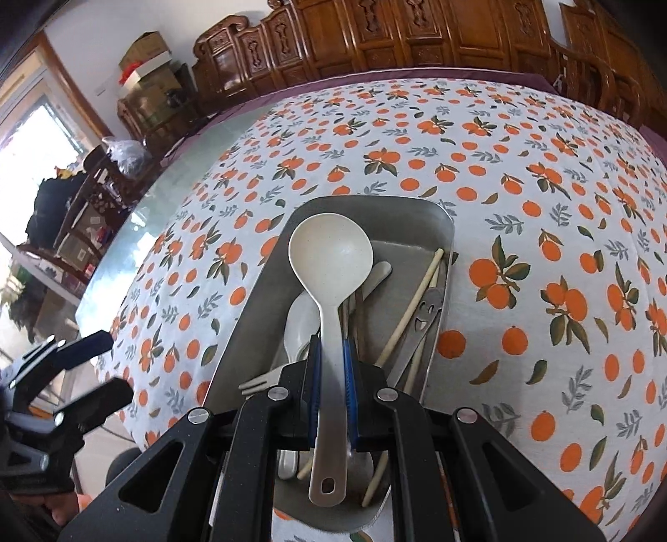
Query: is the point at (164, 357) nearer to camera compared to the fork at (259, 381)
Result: no
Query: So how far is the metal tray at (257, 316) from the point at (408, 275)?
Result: 11.9 cm
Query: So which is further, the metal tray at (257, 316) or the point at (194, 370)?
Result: the point at (194, 370)
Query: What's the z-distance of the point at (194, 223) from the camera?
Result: 36.6 cm
